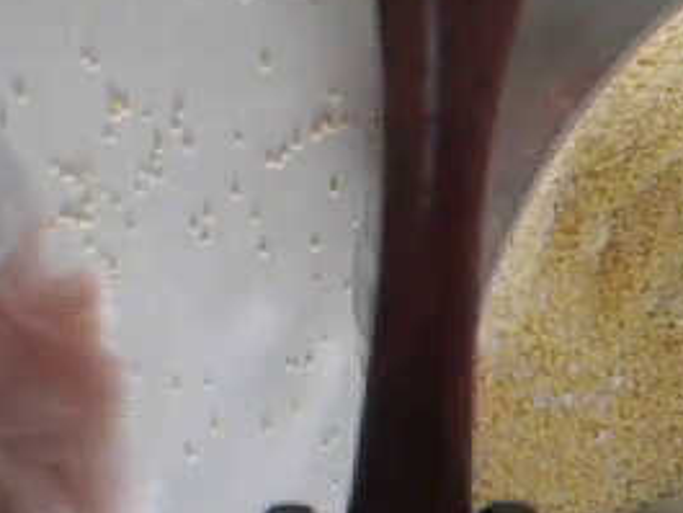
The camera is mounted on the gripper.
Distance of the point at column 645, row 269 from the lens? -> 262 mm
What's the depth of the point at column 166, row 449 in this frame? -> 254 mm
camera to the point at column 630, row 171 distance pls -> 251 mm
